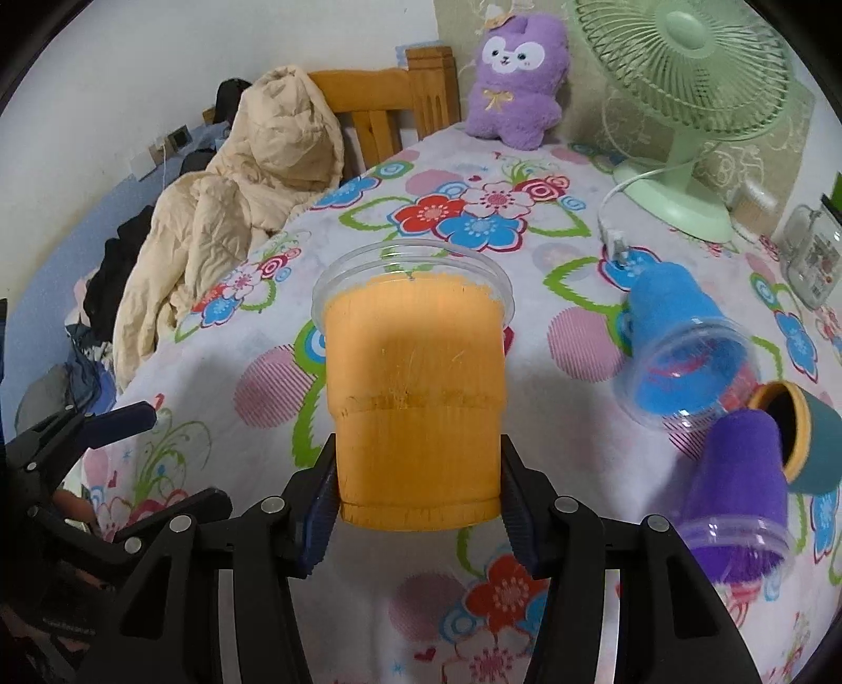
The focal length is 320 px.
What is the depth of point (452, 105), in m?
0.416
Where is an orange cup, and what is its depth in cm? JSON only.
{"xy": [415, 399], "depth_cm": 8.5}
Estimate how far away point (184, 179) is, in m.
0.401
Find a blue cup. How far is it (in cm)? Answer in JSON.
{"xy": [679, 346], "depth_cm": 10.8}
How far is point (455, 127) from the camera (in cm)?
42.2
